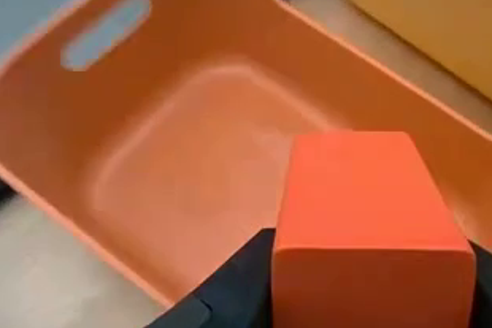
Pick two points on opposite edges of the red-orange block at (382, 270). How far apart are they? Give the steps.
Actual span ≈ 3.0 cm
Edge pixels: (272, 270), (473, 270)
Span in pixels = 473 − 272 = 201 px
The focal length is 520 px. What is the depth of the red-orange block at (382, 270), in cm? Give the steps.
Depth = focal length × actual span ÷ span in pixels = 520 × 3.0 ÷ 201 = 7.8 cm
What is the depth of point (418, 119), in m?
0.239
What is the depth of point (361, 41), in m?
0.303
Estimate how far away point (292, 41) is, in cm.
25.1
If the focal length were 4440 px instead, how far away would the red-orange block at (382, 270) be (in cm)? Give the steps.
Depth = focal length × actual span ÷ span in pixels = 4440 × 3.0 ÷ 201 = 66.3 cm
